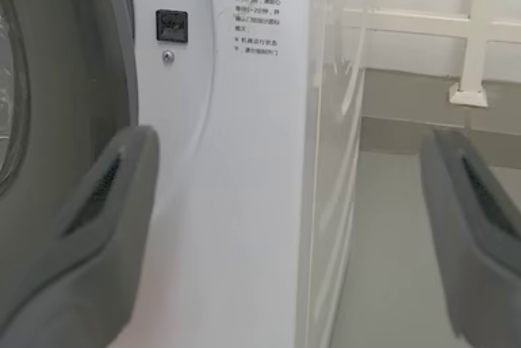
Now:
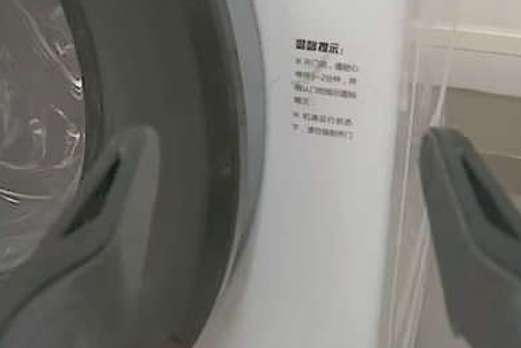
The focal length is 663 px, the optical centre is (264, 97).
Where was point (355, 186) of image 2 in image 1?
[279, 94]
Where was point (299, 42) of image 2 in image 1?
out of view
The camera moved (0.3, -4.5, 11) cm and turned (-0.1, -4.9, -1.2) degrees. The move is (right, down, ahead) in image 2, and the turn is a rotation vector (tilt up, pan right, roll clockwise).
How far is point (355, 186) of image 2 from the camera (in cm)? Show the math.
In image 1: (279, 94)
Lens distortion: small
Without the rotation = (279, 94) rotated by (0.1, 4.9, 1.2) degrees = (336, 94)
Parallax in y = 94 − 186 = -92 px
Pixels from centre = 94 − 97 = -3 px
Depth = (focal length × move down − pixels from centre × move ahead) / parallax = (663 × (-4.5) − (-3) × 11) / (-92) = (-2983.5 − (-33)) / (-92) = -2950.5 / (-92) = 32.1 cm
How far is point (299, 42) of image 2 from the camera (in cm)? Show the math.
In image 1: out of view, so can't triangulate
Depth by eye ≈ 30.0 cm
